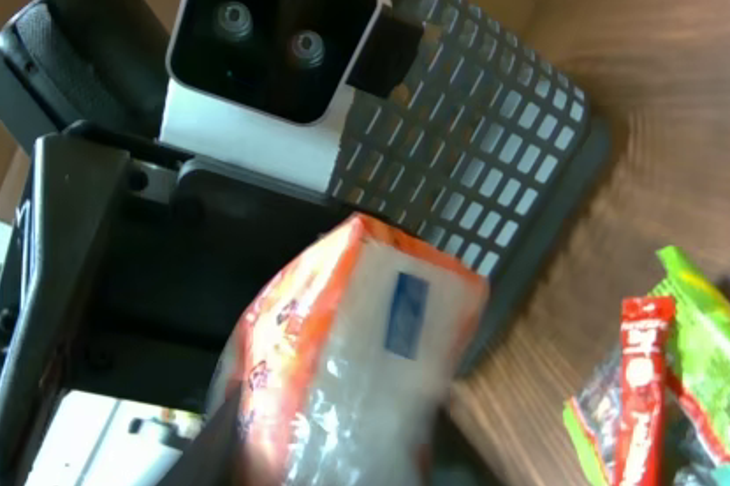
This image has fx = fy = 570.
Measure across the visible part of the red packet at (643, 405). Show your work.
Actual span ≈ 2.4 cm
Edge pixels: (622, 404), (664, 406)
Apparent span = √((664 - 622)² + (406 - 404)²) = 42 px
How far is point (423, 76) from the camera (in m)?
0.500
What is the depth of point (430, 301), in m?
0.083
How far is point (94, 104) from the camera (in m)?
0.208
